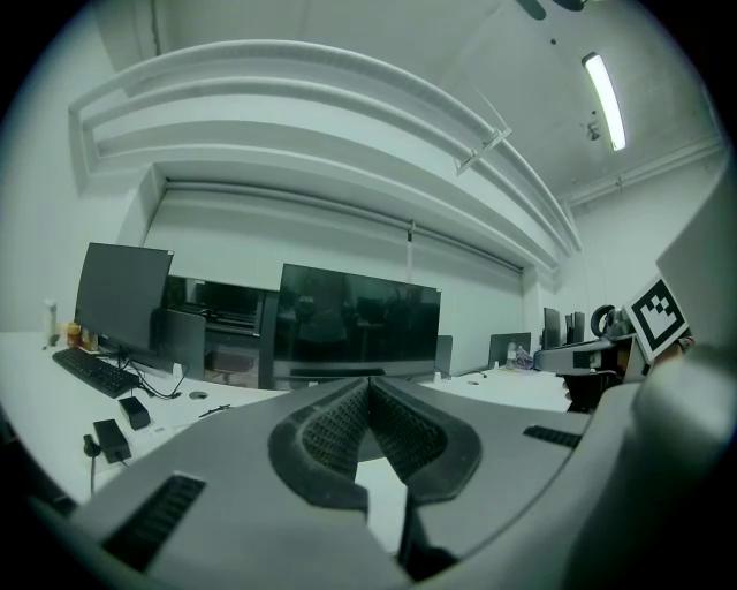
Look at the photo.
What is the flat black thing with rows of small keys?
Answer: It is a computer keyboard lying on the white desk.
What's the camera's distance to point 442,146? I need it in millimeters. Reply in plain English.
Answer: Roughly 801 millimeters from the viewpoint.
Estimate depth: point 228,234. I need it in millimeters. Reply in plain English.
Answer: About 830 millimeters from the camera.
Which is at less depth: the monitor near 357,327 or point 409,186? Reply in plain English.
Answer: The nearer one is the monitor near 357,327.
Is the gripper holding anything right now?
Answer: No, nothing visible
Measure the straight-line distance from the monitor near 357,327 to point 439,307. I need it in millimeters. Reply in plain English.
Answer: Just about 376 millimeters.
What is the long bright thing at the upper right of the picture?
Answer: A ceiling light
